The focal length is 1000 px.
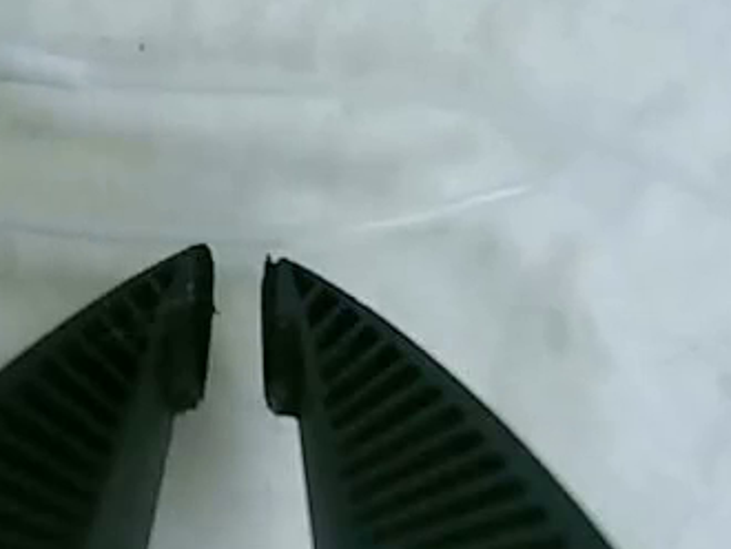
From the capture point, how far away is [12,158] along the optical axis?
0.145 m

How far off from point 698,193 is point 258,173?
0.063 meters

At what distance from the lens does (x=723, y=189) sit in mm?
146

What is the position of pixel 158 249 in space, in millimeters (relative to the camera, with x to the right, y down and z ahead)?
(-31, -4, 148)

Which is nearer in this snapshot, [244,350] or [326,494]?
[326,494]

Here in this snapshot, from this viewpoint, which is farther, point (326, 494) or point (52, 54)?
point (52, 54)

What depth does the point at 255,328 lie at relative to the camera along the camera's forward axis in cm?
14.8

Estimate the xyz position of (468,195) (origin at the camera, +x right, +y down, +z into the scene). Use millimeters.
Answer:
(15, -11, 145)

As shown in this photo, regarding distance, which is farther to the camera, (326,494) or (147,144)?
(147,144)

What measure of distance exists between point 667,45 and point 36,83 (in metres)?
0.092

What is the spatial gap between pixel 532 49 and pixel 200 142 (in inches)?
1.98

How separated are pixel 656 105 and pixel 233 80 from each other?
0.061m

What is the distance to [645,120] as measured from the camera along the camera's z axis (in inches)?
5.70

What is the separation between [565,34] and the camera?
0.472 feet

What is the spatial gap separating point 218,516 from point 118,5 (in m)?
0.077

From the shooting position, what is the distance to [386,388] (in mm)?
111

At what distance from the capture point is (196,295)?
127mm

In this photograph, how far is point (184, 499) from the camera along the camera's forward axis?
0.149m

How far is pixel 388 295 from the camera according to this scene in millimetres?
147

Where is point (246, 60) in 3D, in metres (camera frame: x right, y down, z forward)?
(-0.017, -0.031, 0.143)
